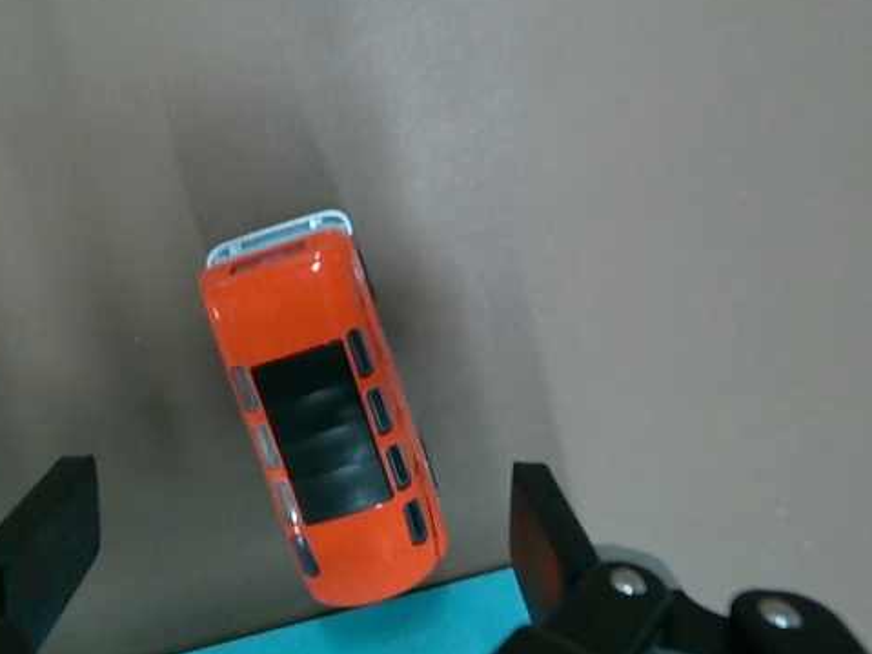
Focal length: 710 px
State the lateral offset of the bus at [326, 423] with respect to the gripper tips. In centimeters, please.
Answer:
0.2 centimetres to the right
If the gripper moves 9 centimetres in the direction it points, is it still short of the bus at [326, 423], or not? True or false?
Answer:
false
